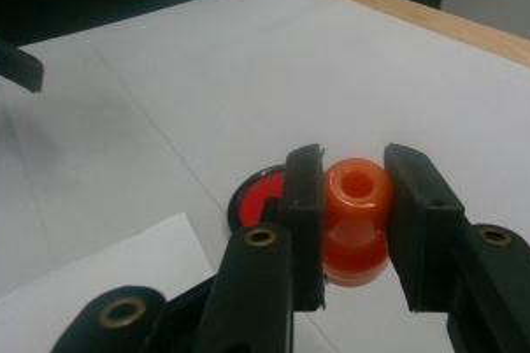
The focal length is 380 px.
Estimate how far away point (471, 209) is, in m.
0.229
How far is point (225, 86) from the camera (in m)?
0.346
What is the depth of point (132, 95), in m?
0.342
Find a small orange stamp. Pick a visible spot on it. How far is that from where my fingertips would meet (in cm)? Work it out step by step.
Where the fingertips would meet: pixel (350, 178), depth ≈ 11.2 cm
Small orange stamp: pixel (355, 201), depth ≈ 9.0 cm
Ahead = object depth - fingertip depth = 9.0 - 11.2 = -2.2 cm
Right of the fingertips ≈ -0.1 cm
Down from the fingertips ≈ 0.4 cm
Total distance = √(ahead² + right² + down²) = √((-2.2)² + (-0.1)² + 0.4²) = 2.2 cm
